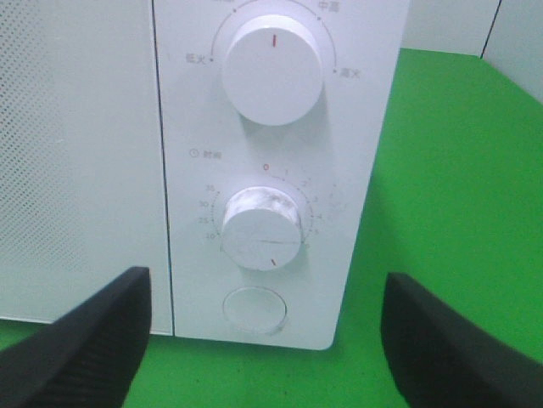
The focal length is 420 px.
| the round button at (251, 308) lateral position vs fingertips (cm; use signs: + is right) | -0.9 |
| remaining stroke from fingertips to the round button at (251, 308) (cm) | 9.7 |
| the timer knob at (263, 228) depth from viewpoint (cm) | 18.8 |
